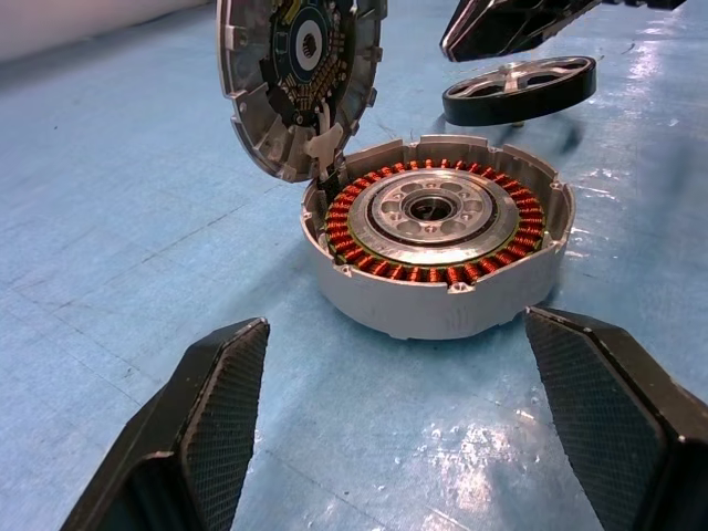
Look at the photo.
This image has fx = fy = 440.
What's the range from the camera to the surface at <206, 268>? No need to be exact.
Its depth is about 182 millimetres.
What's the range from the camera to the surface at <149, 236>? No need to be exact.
Its depth is about 204 millimetres.
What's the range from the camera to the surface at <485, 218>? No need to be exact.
Its depth is about 146 millimetres.
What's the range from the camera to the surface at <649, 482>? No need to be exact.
Its depth is about 64 millimetres.
